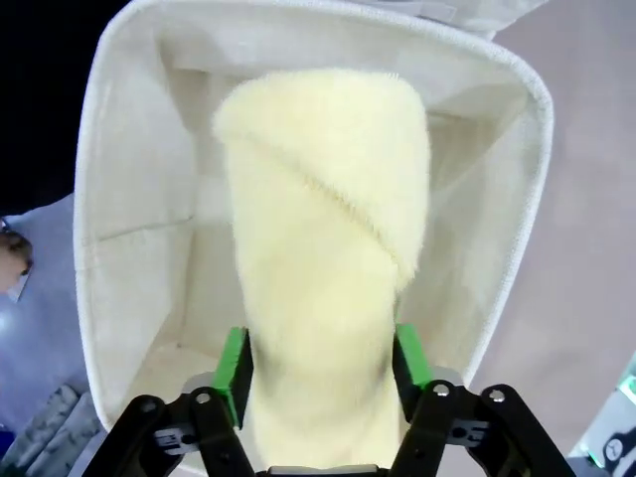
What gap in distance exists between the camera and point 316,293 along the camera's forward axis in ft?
0.405

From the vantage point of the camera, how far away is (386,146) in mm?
116

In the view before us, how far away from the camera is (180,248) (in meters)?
0.270

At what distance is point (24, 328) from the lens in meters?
1.209

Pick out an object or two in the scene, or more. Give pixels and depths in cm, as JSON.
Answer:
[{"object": "basket", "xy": [309, 30], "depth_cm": 14.3}]

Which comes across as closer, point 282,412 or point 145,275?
point 282,412

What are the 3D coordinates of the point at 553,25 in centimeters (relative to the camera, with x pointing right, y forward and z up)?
(20.0, 21.8, 18.6)

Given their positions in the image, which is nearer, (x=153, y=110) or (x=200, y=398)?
(x=200, y=398)

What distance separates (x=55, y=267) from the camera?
111.0 centimetres

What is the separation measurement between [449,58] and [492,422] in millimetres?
141

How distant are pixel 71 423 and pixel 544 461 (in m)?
1.650

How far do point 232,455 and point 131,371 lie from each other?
0.194 meters

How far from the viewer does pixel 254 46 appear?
0.165 metres

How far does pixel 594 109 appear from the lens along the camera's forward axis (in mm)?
234

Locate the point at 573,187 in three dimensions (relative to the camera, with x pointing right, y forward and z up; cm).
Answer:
(22.4, 25.6, 5.0)

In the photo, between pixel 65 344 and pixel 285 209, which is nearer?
pixel 285 209

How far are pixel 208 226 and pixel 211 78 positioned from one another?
0.384 feet

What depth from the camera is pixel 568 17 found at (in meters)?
0.213
